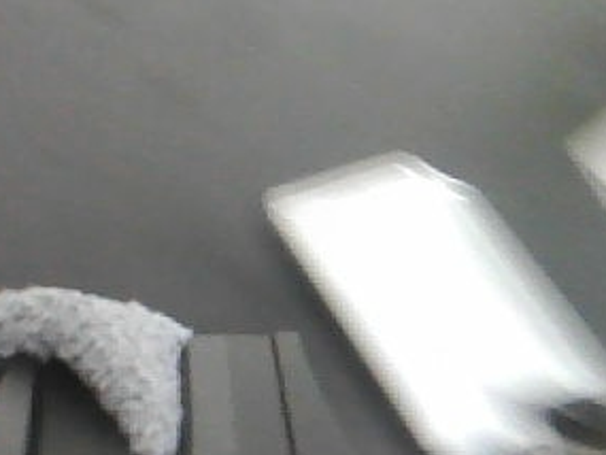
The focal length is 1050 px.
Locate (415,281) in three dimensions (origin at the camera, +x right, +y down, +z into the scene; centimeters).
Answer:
(6.5, 3.1, 63.5)

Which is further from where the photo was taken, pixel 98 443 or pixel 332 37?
pixel 332 37

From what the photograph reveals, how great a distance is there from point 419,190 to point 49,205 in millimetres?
255

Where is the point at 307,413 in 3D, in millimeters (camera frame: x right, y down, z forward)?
(0, 18, 105)

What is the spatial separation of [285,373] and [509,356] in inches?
21.44

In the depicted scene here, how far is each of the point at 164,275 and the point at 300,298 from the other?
8.0cm

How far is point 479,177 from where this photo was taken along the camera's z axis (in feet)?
2.40

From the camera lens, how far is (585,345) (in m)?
0.68

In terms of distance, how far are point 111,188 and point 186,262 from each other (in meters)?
0.06

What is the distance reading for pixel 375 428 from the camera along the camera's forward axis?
1.830 ft

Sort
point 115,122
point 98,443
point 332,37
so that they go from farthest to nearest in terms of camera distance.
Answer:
1. point 332,37
2. point 115,122
3. point 98,443

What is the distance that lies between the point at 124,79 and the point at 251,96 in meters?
0.09

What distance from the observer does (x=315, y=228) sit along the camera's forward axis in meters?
0.62

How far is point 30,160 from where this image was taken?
54.7 centimetres

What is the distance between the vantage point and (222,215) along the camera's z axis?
1.947 feet

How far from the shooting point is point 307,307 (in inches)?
22.94

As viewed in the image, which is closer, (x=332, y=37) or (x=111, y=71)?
(x=111, y=71)

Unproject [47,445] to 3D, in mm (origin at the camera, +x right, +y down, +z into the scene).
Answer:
(-23, 20, 96)

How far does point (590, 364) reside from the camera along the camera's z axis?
26.64 inches

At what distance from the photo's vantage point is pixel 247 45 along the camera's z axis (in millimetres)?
695

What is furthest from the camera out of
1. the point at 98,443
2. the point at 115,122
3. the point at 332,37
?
the point at 332,37

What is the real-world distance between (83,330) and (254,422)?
0.79 inches
